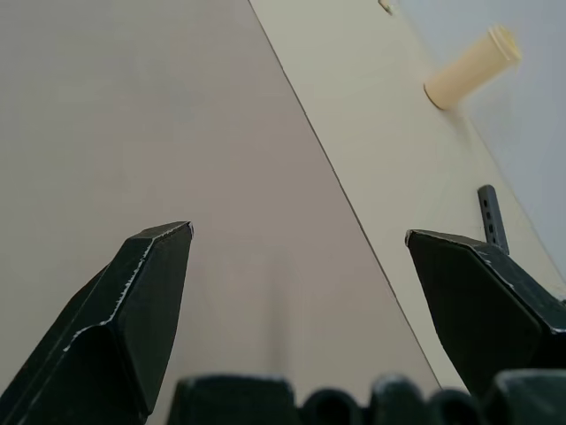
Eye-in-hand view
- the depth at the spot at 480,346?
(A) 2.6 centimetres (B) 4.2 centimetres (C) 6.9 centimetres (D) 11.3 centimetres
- C
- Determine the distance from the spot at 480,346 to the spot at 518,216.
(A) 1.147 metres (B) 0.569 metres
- B
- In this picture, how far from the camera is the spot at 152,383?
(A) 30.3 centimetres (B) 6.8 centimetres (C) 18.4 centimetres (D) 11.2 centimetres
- B
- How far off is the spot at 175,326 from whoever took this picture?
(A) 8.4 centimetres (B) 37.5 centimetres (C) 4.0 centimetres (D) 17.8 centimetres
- A
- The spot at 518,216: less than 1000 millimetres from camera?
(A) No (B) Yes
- B
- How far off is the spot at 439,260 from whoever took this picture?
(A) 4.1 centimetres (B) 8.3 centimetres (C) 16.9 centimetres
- B
